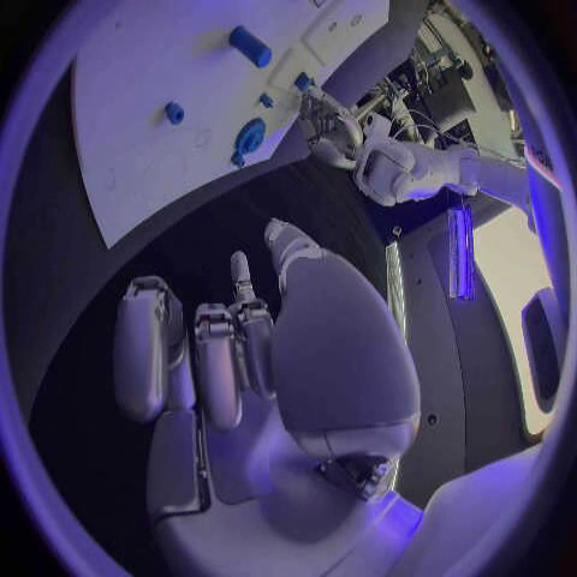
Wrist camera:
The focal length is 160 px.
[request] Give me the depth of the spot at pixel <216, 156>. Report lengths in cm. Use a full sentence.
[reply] The estimated depth of the spot at pixel <216, 156> from the camera is 20.7 centimeters.
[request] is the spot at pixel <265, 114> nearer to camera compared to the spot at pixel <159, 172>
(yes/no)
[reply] no
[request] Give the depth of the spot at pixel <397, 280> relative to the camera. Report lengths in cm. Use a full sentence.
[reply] The estimated depth of the spot at pixel <397, 280> from the camera is 222.0 centimeters.
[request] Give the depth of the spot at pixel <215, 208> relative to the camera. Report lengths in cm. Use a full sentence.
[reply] Relative to the camera, the spot at pixel <215, 208> sits at a depth of 33.5 centimeters.
